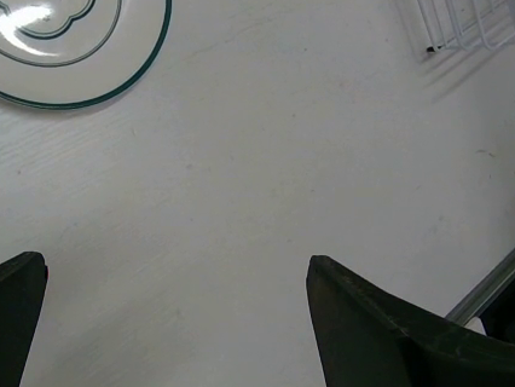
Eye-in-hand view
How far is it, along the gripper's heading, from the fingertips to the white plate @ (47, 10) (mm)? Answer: About 238mm.
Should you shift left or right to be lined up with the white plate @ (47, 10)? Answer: Left.
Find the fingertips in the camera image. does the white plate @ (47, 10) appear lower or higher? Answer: Higher.
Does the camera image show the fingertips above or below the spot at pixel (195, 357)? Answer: Above.
